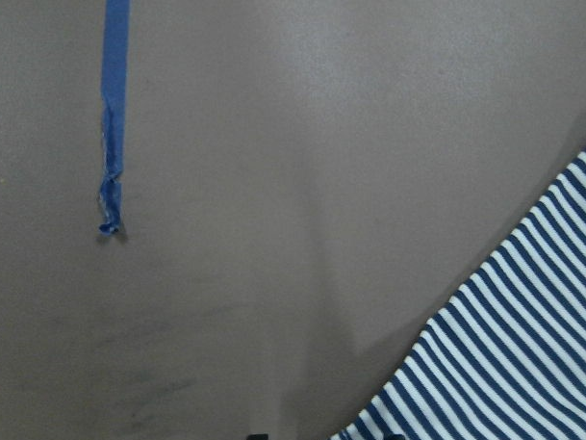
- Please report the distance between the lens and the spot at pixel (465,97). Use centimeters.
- 19.0 centimeters
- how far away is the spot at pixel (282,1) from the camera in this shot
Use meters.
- 0.193 meters
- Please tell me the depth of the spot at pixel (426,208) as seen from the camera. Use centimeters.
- 18.1 centimeters
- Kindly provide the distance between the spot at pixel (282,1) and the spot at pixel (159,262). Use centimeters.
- 12.2 centimeters
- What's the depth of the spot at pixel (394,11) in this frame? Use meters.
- 0.195 meters
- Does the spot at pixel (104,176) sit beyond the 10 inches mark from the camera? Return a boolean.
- False
